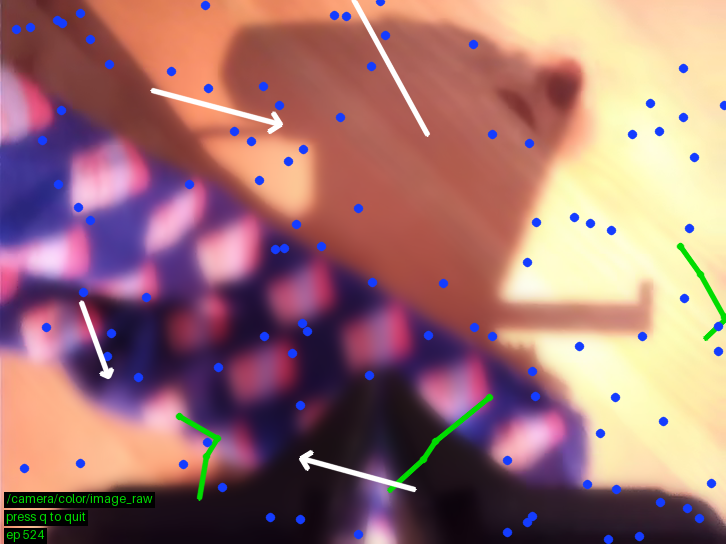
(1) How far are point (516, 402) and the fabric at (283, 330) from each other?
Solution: 7.4 centimetres
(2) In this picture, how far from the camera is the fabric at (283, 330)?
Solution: 16.2 centimetres
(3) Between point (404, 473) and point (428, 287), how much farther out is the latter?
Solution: 8.9 centimetres
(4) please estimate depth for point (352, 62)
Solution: 17.8 centimetres
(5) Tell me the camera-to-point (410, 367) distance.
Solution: 15.3 centimetres
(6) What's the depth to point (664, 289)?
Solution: 17.7 centimetres
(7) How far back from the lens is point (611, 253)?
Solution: 17.7 centimetres
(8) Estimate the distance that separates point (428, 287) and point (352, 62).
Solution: 8.2 centimetres
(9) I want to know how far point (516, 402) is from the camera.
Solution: 15.5 centimetres
